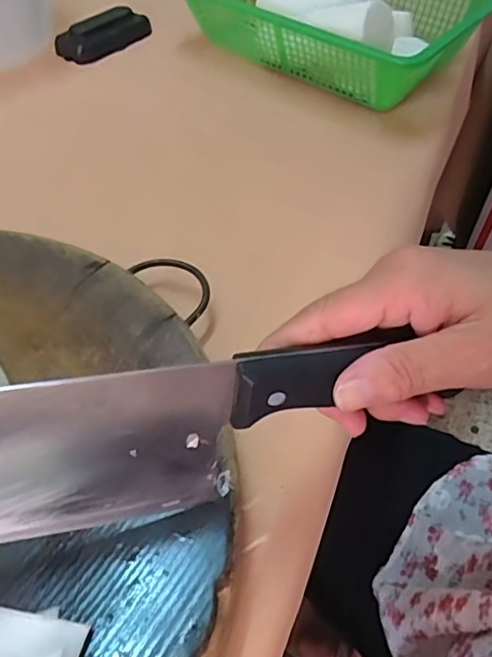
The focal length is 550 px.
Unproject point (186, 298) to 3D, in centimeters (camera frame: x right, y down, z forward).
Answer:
(-4.0, -2.1, 38.3)

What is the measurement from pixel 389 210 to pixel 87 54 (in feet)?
1.234

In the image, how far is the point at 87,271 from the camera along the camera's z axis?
0.342 meters

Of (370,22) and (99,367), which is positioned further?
(370,22)

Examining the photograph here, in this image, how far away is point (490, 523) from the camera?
0.407 metres

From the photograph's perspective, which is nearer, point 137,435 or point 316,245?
point 137,435

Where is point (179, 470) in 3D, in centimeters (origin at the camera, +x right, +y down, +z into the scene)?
(-2.7, 5.7, 23.3)

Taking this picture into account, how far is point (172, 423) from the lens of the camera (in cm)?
21.8

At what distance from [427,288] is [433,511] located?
0.280 meters

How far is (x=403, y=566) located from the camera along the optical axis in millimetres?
415

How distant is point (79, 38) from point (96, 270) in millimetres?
388

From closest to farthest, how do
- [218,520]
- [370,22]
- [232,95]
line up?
[218,520]
[370,22]
[232,95]

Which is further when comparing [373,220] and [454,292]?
[373,220]

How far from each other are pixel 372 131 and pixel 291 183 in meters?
0.114

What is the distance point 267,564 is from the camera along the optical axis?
0.277 metres

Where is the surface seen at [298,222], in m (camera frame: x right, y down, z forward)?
(0.064, -0.128, 0.656)

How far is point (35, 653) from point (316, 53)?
1.644 feet

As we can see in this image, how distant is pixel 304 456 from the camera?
300 millimetres

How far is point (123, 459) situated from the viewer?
0.220 m

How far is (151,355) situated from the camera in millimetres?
305

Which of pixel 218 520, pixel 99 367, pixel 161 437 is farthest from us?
pixel 99 367

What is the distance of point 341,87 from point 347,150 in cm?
6.5

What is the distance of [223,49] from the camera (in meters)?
0.605
